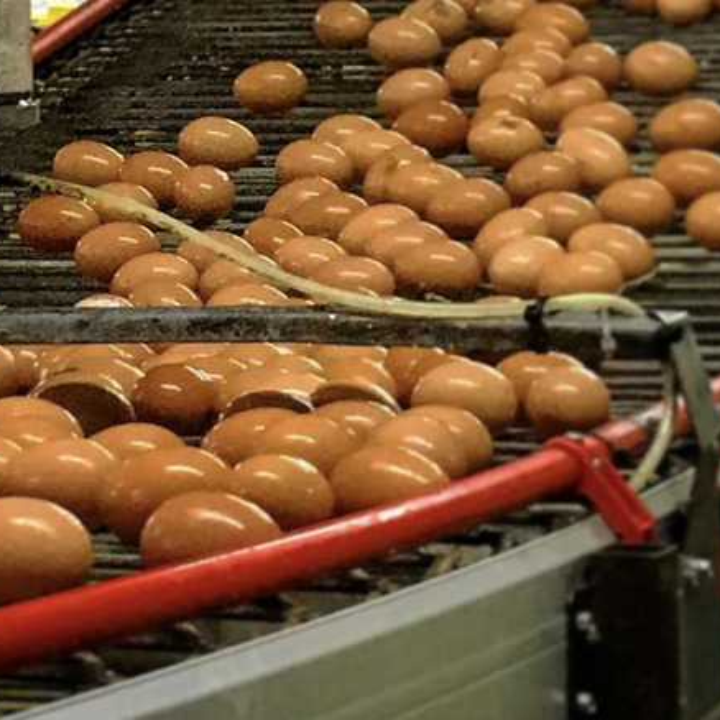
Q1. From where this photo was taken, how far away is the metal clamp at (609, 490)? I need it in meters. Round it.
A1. 1.6m.

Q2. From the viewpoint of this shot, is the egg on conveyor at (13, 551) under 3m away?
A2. Yes.

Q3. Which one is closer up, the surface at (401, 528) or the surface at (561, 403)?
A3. The surface at (401, 528).

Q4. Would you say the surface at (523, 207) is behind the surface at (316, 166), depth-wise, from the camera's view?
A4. Yes.

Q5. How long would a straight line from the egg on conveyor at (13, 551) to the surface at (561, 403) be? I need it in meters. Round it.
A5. 0.5m.

